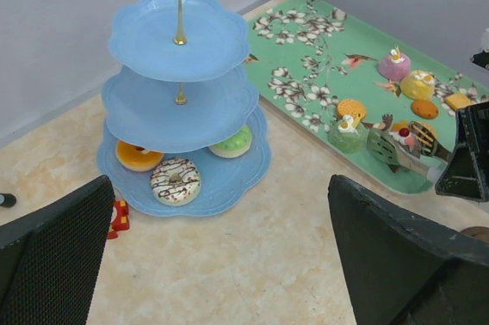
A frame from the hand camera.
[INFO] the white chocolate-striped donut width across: 7 cm.
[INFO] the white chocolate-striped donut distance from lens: 51 cm.
